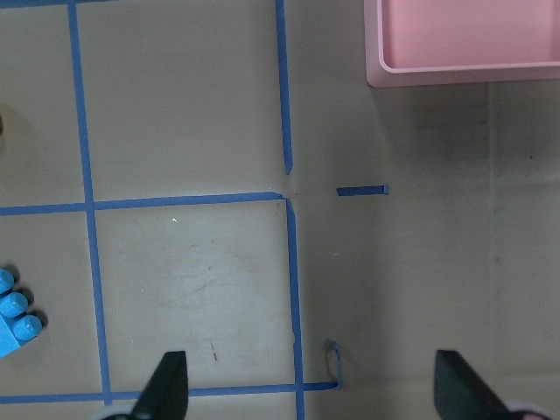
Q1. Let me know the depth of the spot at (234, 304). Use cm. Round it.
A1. 49 cm

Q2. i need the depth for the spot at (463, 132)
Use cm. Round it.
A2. 47 cm

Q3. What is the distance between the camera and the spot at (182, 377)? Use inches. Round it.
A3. 5 in

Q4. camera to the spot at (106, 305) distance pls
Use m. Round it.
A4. 0.50 m

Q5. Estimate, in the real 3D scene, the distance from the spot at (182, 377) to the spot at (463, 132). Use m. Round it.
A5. 0.44 m

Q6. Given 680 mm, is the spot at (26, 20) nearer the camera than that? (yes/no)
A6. yes

